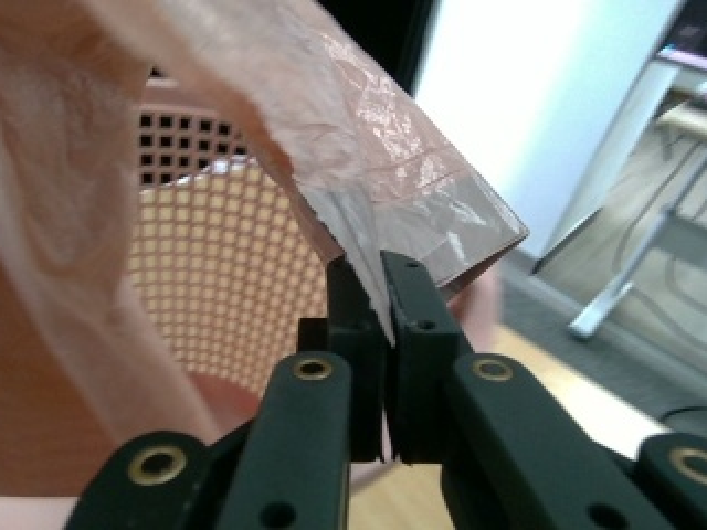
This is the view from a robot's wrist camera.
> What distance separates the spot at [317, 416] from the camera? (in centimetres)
That's 6.0cm.
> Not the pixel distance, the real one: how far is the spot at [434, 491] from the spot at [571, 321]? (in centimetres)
Estimated: 149.4cm.
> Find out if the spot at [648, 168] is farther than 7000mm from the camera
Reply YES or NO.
NO
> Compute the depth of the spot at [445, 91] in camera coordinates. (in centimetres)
Its depth is about 183.6cm.
